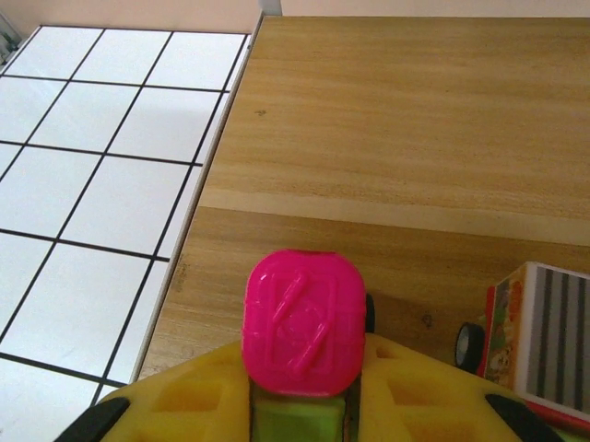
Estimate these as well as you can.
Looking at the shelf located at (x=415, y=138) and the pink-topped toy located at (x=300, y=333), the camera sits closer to the pink-topped toy.
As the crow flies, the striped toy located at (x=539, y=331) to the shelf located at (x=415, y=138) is 9.0 cm.
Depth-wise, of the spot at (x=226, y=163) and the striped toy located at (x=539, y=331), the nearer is the striped toy located at (x=539, y=331).
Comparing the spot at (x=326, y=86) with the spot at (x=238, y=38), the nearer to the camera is the spot at (x=326, y=86).
